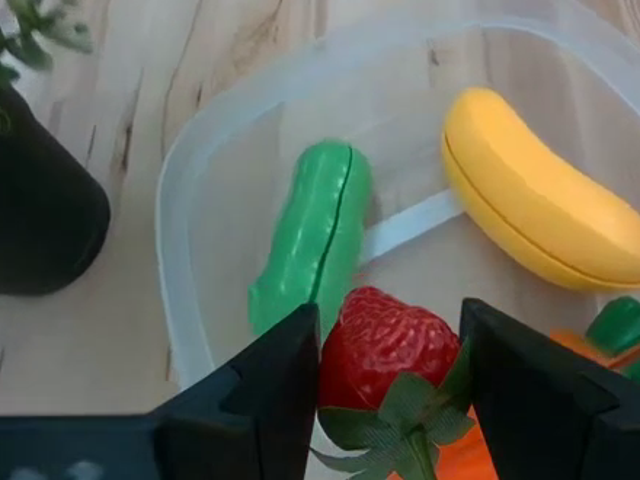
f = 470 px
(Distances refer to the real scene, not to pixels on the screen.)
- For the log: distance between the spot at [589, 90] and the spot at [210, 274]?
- 7.3 inches
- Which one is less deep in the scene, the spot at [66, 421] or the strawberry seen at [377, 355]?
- the spot at [66, 421]
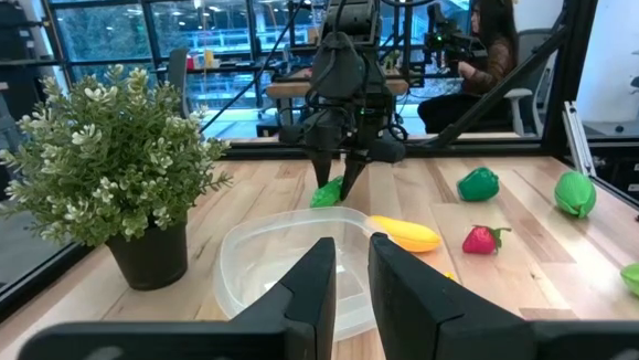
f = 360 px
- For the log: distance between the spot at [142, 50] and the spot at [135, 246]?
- 148.7 inches
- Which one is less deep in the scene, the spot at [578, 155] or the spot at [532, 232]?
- the spot at [532, 232]
